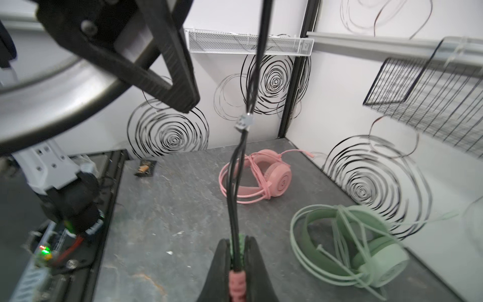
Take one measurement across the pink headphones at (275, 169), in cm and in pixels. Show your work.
True size ≈ 13.5 cm
Edge pixels: (275, 151), (275, 196)
Size in pixels = 196 − 151 = 45 px
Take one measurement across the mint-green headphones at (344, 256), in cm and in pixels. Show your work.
True size ≈ 17.8 cm
Edge pixels: (336, 284), (360, 205)
Size in pixels = √((360 − 336)² + (284 − 205)²) = 83 px
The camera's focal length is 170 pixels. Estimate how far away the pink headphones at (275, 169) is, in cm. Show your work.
Distance = focal length × true size / size in pixels = 170 × 13.5 / 45 = 51.0 cm
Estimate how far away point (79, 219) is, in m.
0.367
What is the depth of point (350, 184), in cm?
60.8
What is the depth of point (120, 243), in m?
0.394
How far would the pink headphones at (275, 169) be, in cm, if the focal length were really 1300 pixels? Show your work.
Distance = focal length × true size / size in pixels = 1300 × 13.5 / 45 = 390.0 cm
